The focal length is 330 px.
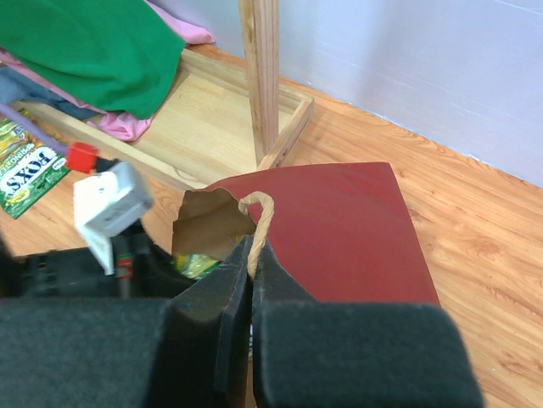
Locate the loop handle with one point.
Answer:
[259,208]

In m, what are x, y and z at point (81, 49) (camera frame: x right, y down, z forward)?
(-0.297, -0.241, 0.518)

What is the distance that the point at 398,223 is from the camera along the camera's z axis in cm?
45.5

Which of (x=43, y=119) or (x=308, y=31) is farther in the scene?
(x=43, y=119)

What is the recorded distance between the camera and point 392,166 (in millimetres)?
545

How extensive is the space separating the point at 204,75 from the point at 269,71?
29.5 cm

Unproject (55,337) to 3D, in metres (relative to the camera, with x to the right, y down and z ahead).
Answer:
(-0.020, 0.013, 0.031)

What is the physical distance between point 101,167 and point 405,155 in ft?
1.55

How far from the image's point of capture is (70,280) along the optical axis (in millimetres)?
253

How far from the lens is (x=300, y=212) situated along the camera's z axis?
1.458ft

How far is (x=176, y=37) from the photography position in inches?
24.43

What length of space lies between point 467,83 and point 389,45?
0.394 ft

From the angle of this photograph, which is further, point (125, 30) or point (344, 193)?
point (125, 30)

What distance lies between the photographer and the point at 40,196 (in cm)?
53.9

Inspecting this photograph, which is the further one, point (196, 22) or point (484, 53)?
point (196, 22)

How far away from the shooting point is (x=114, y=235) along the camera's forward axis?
0.794 ft

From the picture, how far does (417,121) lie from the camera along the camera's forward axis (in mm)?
551

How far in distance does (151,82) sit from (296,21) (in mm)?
276
